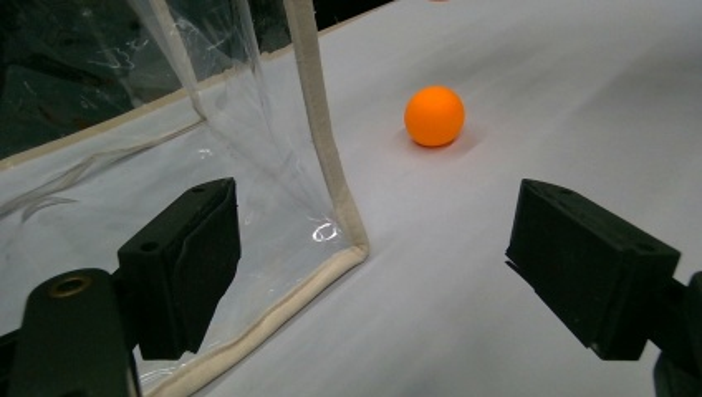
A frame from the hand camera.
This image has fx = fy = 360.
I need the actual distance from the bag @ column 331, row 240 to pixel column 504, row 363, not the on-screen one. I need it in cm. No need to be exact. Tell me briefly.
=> 10 centimeters or so.
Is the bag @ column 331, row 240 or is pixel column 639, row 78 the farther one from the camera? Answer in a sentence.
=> Pixel column 639, row 78 is further away.
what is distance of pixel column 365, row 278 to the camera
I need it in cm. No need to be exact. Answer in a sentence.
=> It's roughly 18 centimeters from the lens.
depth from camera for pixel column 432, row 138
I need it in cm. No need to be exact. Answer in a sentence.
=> I'd say 24 centimeters.
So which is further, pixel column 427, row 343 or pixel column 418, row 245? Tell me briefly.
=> Pixel column 418, row 245, by depth.
